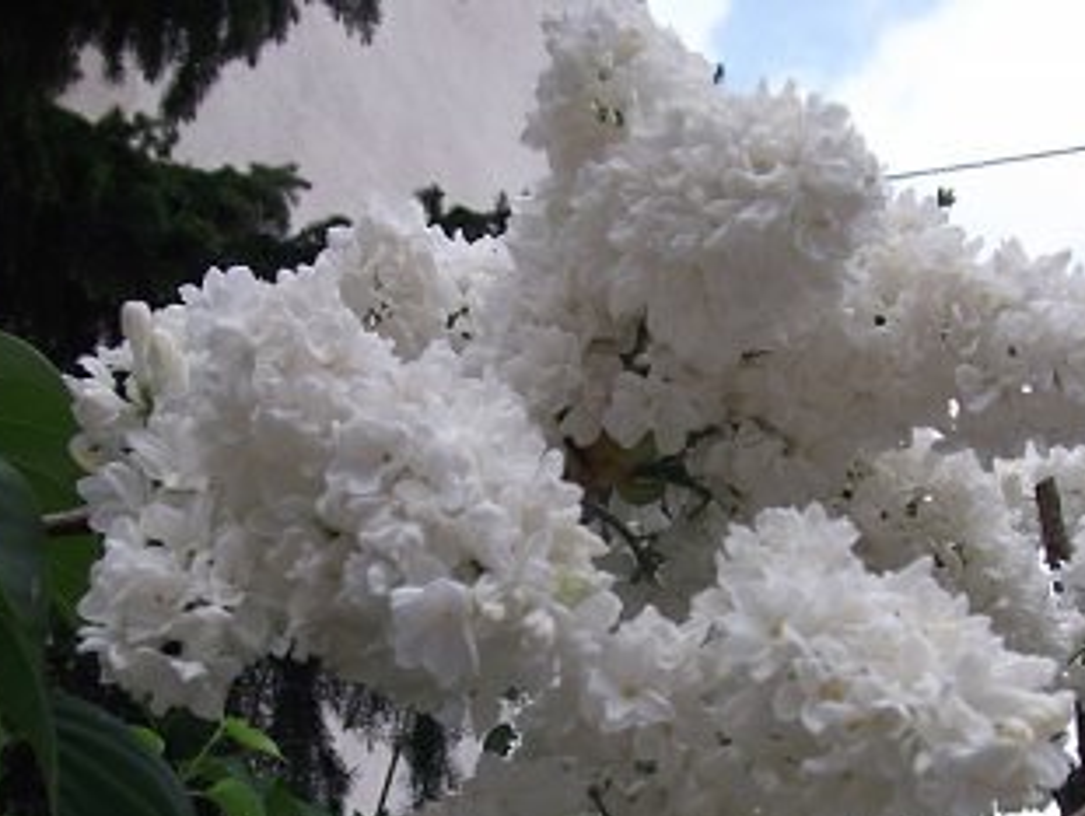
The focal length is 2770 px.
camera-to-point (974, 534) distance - 71.8cm
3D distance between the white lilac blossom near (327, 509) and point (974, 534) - 22.7cm
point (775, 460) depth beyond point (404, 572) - 11.7cm
